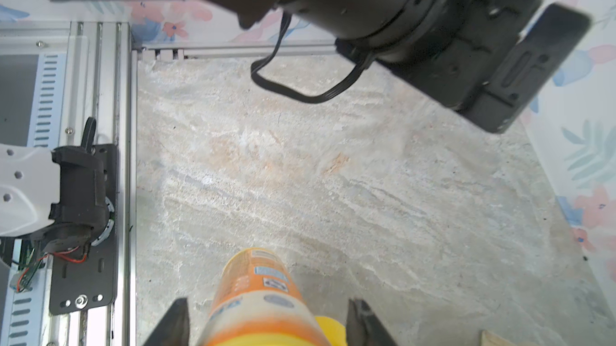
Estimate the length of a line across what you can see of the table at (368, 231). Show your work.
Actual span ≈ 71.8 cm
Edge pixels: (137, 216), (579, 246)
Span in pixels = √((579 − 137)² + (246 − 216)²) = 443 px
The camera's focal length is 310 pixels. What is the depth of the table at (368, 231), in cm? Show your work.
Depth = focal length × actual span / span in pixels = 310 × 71.8 / 443 = 50.2 cm
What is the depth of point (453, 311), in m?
0.446
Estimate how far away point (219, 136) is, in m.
0.484
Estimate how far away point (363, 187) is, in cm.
49.5
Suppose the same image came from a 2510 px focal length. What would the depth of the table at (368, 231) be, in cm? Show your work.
Depth = focal length × actual span / span in pixels = 2510 × 71.8 / 443 = 406.8 cm
